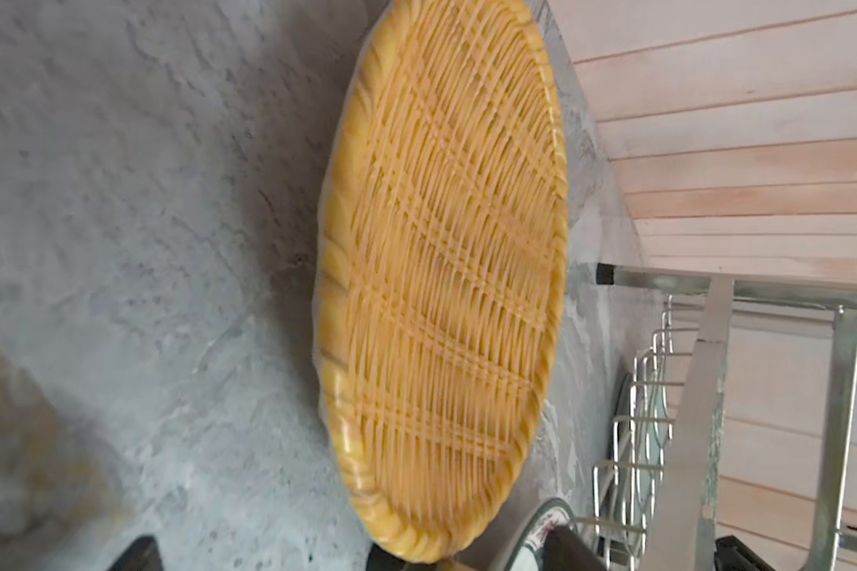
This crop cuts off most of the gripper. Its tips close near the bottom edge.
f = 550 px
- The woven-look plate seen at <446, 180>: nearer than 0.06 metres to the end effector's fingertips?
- No.
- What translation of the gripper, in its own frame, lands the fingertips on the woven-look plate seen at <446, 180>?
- 0.033 metres right, 0.026 metres up, 0.107 metres forward.
